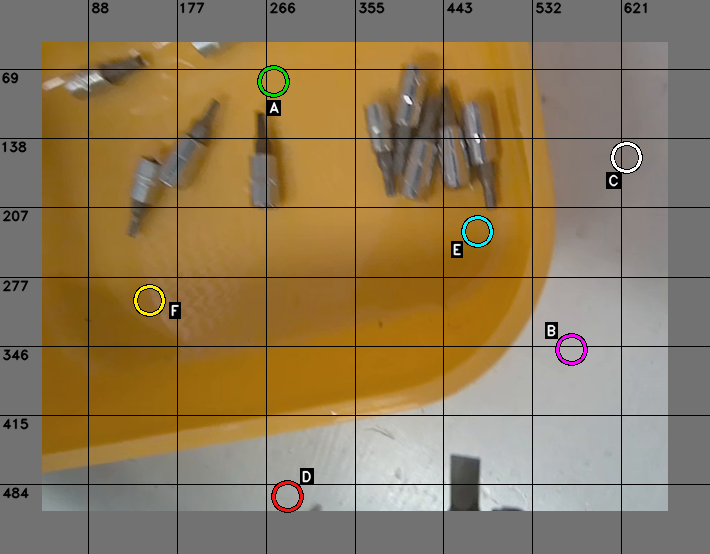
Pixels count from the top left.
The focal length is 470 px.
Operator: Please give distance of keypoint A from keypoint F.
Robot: 10.6 centimeters
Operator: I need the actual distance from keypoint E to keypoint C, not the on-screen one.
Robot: 6.1 centimeters
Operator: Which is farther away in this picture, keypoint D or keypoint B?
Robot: Keypoint D
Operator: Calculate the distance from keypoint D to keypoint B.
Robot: 13.6 centimeters
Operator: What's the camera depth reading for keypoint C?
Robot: 16.5 centimeters
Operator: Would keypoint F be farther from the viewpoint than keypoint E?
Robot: Yep
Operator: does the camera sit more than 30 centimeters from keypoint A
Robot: Nope
